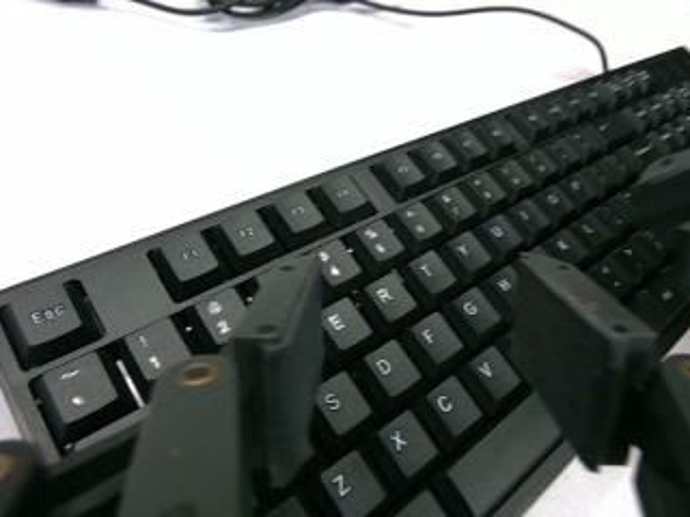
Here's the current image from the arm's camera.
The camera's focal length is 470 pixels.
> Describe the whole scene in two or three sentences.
A black keyboard with light lettering sits at an angle on a white surface. Two dark gripper fingers reach over its keys from the bottom of the view. A black cable runs across the surface behind the keyboard.
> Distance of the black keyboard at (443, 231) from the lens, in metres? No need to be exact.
0.17m
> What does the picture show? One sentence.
A black computer keyboard lies on a white surface, with dark gripper fingers in the foreground.
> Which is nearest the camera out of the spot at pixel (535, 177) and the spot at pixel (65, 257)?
the spot at pixel (65, 257)
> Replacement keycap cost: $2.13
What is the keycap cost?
The replacement keycap costs $2.13.
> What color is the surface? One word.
White
